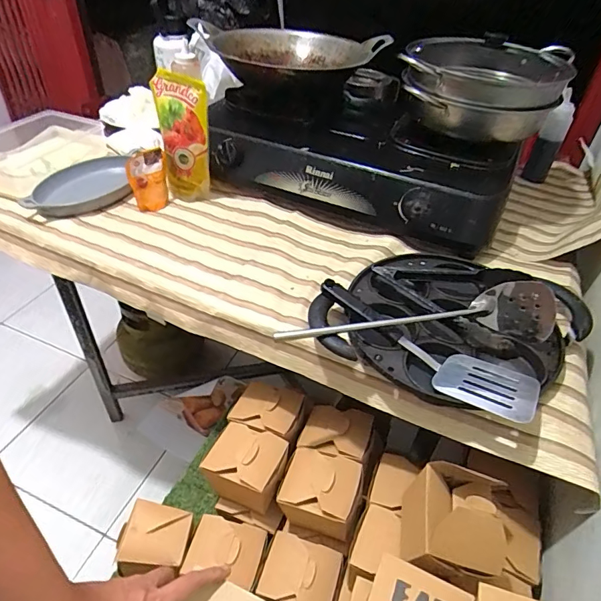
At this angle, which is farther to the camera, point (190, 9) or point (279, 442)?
point (190, 9)

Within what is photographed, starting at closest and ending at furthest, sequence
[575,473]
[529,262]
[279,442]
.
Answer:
[575,473] < [279,442] < [529,262]

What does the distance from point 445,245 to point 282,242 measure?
0.265 m

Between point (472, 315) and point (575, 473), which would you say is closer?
point (575, 473)

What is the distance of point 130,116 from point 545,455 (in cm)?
103.5

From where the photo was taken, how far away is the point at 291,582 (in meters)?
0.583

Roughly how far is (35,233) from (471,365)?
2.284 feet

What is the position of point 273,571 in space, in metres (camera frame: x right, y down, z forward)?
(-0.036, 0.361, 0.595)

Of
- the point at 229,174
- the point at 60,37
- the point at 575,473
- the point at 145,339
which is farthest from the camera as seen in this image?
the point at 60,37

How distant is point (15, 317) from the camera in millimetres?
1633

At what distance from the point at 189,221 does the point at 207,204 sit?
6.6 cm

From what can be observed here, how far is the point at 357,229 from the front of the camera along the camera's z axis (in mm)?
772

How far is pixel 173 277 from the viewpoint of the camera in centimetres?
66.9

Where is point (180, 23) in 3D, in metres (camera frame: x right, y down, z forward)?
(-0.301, -0.694, 1.119)

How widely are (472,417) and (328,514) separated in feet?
0.713

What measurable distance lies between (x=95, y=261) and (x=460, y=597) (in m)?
0.640

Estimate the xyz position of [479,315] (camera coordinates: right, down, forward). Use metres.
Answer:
(0.226, 0.019, 0.564)

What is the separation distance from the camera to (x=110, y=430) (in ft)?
4.335

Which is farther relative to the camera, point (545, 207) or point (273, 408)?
point (545, 207)

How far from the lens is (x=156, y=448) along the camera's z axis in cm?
128.9

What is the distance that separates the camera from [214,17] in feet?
3.460

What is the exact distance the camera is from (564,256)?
72.4 cm

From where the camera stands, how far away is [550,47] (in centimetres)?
79.4
